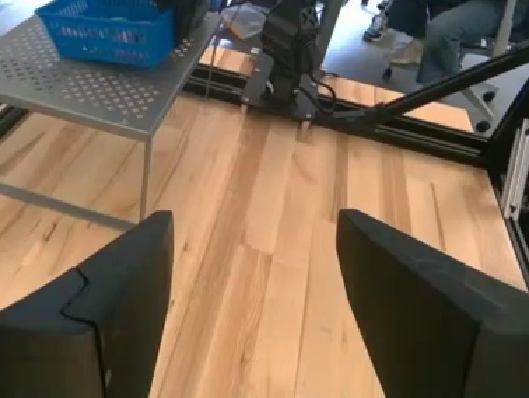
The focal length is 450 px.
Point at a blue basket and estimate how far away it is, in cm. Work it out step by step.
Pixel: (105, 23)
Opposite edges: (36, 14), (174, 31)
Apparent size = sqrt((174 - 36)^2 + (31 - 14)^2) = 139 px
Physical size ≈ 15.3 cm
Depth = focal length * physical size / apparent size = 450 * 15.3 / 139 = 49.5 cm
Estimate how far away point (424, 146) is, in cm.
74.8
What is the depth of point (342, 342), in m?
0.471
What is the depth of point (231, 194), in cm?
61.4
